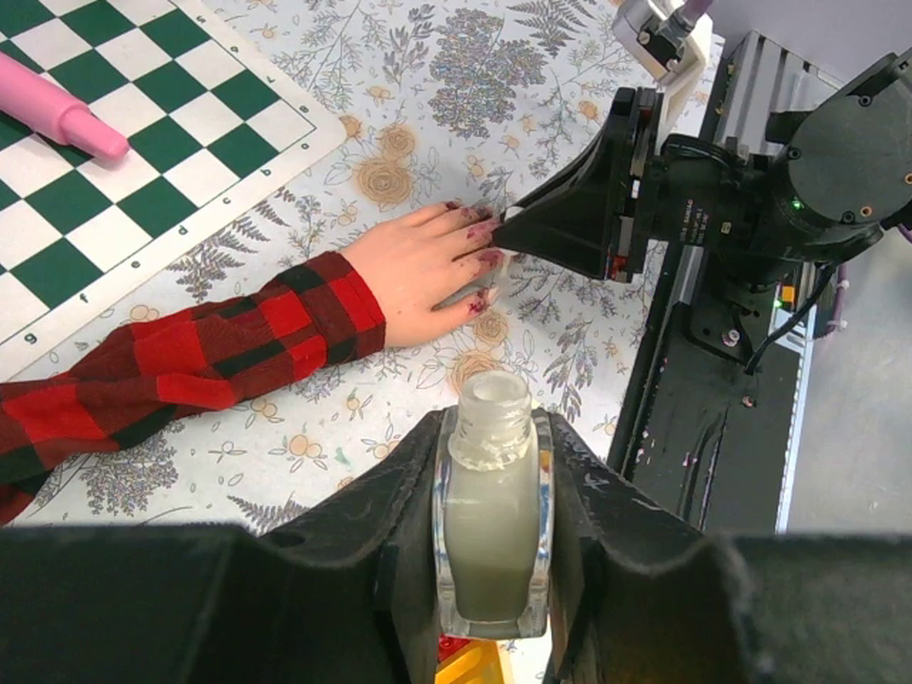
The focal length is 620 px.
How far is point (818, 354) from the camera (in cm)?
53.3
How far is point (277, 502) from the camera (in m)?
0.370
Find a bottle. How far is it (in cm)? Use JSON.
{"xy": [490, 462], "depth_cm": 10.6}
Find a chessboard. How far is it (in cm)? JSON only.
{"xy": [37, 228], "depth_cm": 38.8}
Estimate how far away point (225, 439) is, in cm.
37.5
